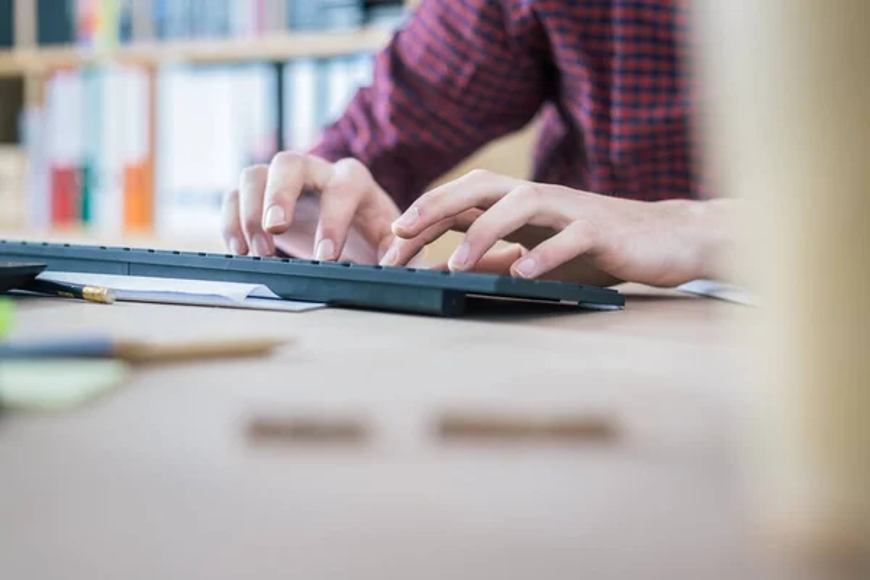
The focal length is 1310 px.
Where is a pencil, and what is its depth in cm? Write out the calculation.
Pixel: (71, 290)
Endpoints: (25, 284), (113, 296)
Apparent size = sqrt((113 - 25)^2 + (296 - 284)^2) = 89 px
Actual size: about 4.7 cm
Depth = focal length * actual size / apparent size = 1310 * 4.7 / 89 = 69.2 cm
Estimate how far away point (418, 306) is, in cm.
66.4
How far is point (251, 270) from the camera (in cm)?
72.0
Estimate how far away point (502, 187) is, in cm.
81.7
